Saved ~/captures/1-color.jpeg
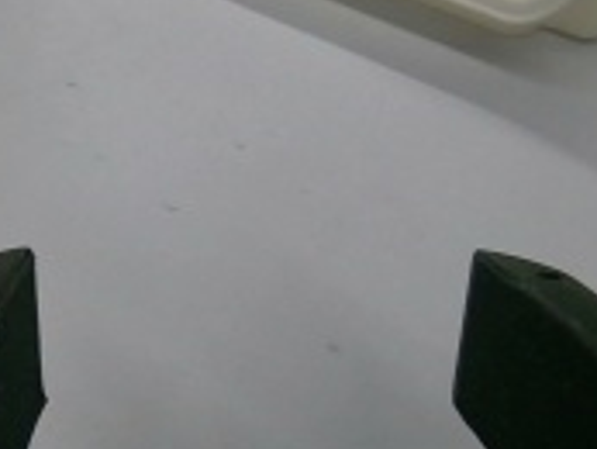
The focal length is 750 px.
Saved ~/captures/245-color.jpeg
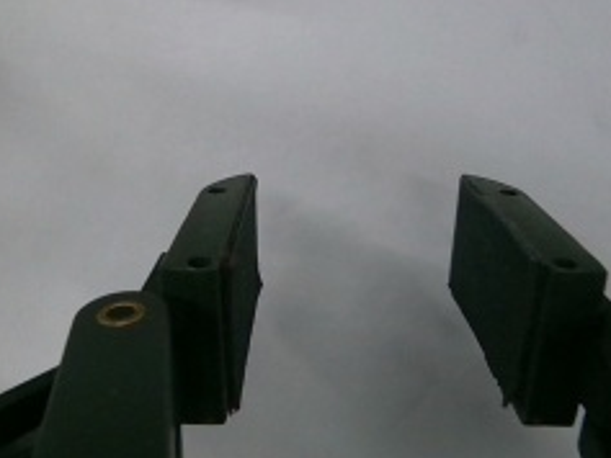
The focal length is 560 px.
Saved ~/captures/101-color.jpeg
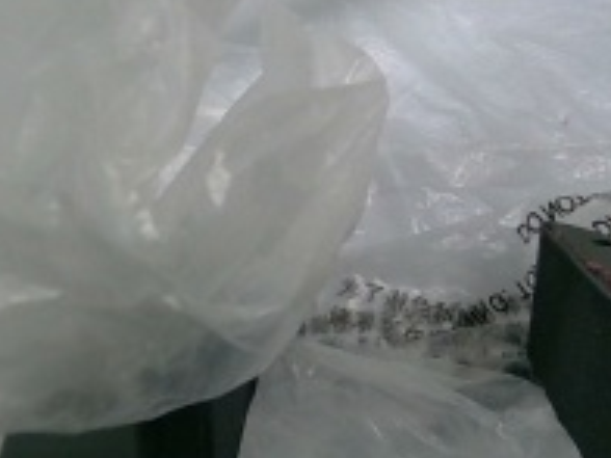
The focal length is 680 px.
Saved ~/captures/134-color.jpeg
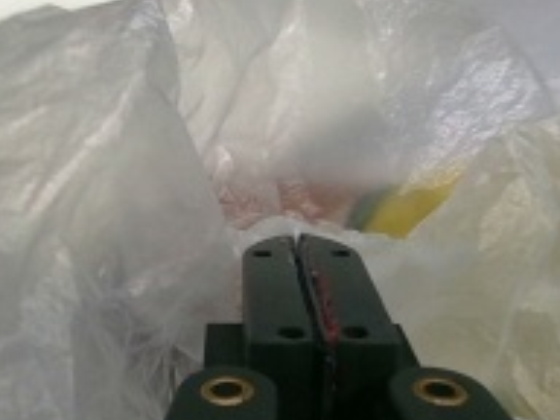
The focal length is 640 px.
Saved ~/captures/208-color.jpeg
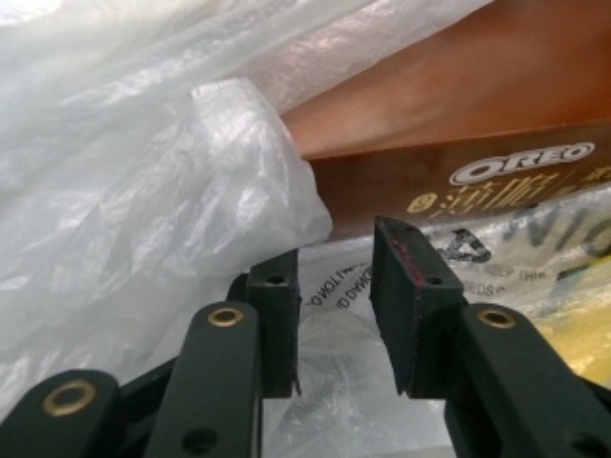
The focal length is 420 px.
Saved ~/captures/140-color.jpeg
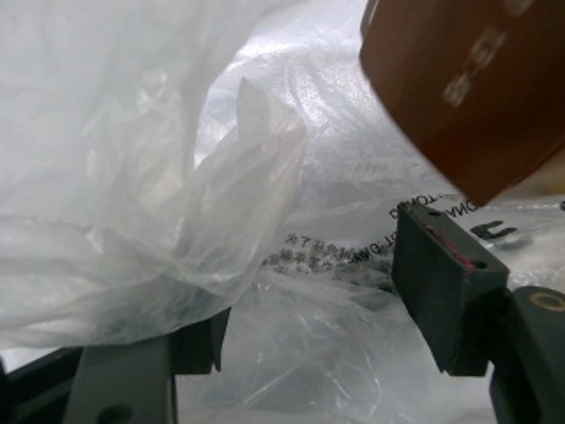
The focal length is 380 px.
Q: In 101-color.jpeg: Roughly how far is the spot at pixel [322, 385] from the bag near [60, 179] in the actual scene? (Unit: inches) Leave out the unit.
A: 2.1
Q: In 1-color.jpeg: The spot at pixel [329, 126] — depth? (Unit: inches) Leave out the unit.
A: 8.2
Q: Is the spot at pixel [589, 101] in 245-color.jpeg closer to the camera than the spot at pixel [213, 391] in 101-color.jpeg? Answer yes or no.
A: no
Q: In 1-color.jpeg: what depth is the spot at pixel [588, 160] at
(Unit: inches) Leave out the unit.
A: 8.2
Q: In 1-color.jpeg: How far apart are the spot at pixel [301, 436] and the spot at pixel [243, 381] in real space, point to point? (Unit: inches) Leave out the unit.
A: 0.7
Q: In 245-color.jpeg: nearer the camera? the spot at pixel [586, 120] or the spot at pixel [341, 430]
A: spot at pixel [341, 430]
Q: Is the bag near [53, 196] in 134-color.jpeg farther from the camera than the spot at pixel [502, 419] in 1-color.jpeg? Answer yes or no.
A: yes
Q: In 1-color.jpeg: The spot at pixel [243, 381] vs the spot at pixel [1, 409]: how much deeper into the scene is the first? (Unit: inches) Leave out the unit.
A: 3.2
